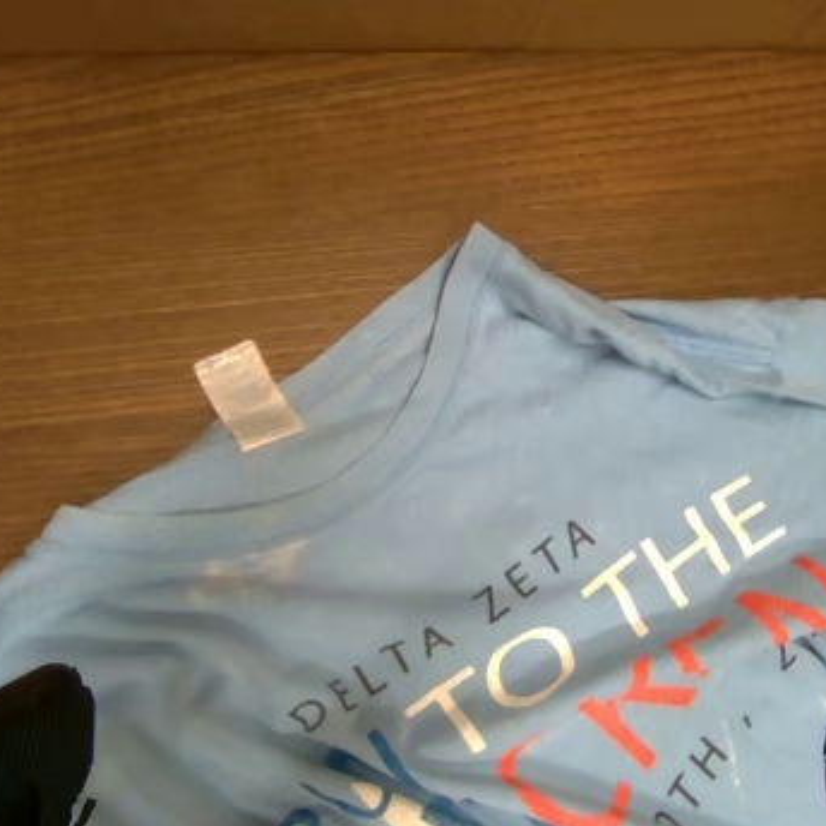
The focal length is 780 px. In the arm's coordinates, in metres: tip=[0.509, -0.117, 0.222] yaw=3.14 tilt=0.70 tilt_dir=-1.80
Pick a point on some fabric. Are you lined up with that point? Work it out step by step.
Fabric: pixel (476, 627)
Spot straight below the gripper: (353, 641)
Gap right in the picture: about 0.050 m
Gap up in the picture: about 0.005 m
Picture right, in the arm's axes = (cos(yaw), sin(yaw)) = (cos(3.14), sin(3.14)) = (-1.000, 0.002)
Picture up, in the arm's axes = (-sin(yaw), cos(yaw)) = (-0.002, -1.000)
Move = gap right * picture right + gap up * picture up = 0.050 * (-1.000, 0.002) + 0.005 * (-0.002, -1.000) = (-0.050, -0.005) m
Target = tip + move = (0.509, -0.117) + (-0.050, -0.005) = (0.459, -0.122) m
Length of the move = sqrt((-0.050)^2 + (-0.005)^2) = 0.050 m
Lined up (within 0.02 m)? 0.050 >= 0.02, so no
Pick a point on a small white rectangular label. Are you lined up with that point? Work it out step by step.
Small white rectangular label: pixel (258, 416)
Spot straight below the gripper: (353, 641)
Gap right in the picture: about -0.042 m
Gap up in the picture: about 0.090 m
Picture right, in the arm's axes = (cos(yaw), sin(yaw)) = (cos(3.14), sin(3.14)) = (-1.000, 0.002)
Picture up, in the arm's axes = (-sin(yaw), cos(yaw)) = (-0.002, -1.000)
Move = gap right * picture right + gap up * picture up = -0.042 * (-1.000, 0.002) + 0.090 * (-0.002, -1.000) = (0.042, -0.090) m
Target = tip + move = (0.509, -0.117) + (0.042, -0.090) = (0.551, -0.207) m
Length of the move = sqrt(0.042^2 + (-0.090)^2) = 0.099 m
Lined up (within 0.02 m)? 0.099 >= 0.02, so no
